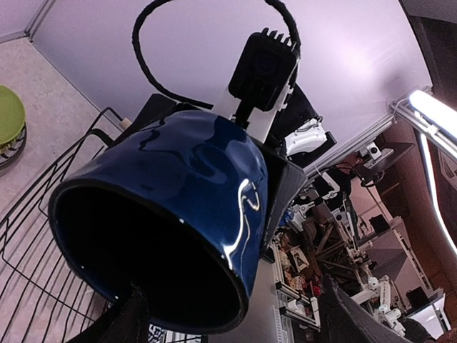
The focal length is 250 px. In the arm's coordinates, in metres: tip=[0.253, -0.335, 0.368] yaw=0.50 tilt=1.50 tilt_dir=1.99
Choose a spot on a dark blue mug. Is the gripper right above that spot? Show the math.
Dark blue mug: at (191, 201)
Spot straight below the gripper: (217, 302)
Gap right in the picture ≈ -0.044 m
Gap up in the picture ≈ 0.003 m
Picture right, in the arm's axes = (cos(yaw), sin(yaw)) = (cos(0.50), sin(0.50)) = (0.878, 0.479)
Picture up, in the arm's axes = (-sin(yaw), cos(yaw)) = (-0.479, 0.878)
Move = gap right × picture right + gap up × picture up = -0.044 × (0.878, 0.479) + 0.003 × (-0.479, 0.878) = (-0.040, -0.018) m
Goal = tip + move = (0.253, -0.335) + (-0.040, -0.018) = (0.213, -0.353) m
Distance to move = √((-0.040)² + (-0.018)²) = 0.044 m
Lined up (within 0.02 m)? 0.044 ≥ 0.02, so no
